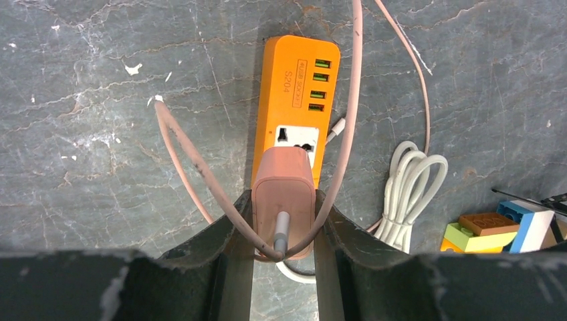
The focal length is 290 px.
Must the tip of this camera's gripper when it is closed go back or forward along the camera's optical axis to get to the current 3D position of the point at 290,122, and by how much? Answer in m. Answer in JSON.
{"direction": "forward", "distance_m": 0.062}

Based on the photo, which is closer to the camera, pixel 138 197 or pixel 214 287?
pixel 214 287

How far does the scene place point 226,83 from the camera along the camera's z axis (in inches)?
8.62

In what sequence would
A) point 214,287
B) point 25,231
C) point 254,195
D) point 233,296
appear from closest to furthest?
point 214,287
point 233,296
point 254,195
point 25,231

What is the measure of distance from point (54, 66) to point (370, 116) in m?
0.242

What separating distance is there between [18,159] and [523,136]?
48.9 cm

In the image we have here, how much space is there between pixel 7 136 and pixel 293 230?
201mm

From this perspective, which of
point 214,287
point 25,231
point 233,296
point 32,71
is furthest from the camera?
point 25,231

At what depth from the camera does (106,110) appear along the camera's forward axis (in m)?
0.200

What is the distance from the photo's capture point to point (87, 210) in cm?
21.8

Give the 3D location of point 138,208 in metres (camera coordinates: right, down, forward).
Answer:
(-0.119, 0.037, 0.229)

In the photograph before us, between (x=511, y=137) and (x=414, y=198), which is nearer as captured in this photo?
(x=414, y=198)

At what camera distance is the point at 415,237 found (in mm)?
342

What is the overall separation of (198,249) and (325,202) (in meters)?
0.059

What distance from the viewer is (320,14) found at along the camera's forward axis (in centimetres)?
22.4

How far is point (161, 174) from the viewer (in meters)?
0.226

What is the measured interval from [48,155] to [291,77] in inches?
6.94

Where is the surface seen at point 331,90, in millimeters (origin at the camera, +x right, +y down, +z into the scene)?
(32, -52, 212)

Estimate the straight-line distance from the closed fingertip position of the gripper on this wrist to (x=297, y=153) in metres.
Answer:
0.024

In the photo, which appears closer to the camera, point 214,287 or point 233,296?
point 214,287

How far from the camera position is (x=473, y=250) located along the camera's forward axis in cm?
33.4

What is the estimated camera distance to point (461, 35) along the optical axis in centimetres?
27.0

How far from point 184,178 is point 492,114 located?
1.070 feet

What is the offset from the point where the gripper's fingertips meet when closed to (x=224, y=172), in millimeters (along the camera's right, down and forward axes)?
(-51, -9, 92)

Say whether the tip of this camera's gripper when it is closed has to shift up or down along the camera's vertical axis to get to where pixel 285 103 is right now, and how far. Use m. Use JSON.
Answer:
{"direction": "up", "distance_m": 0.059}

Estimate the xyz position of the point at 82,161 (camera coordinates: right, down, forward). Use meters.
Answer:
(-0.148, 0.000, 0.205)

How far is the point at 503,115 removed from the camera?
0.322 m
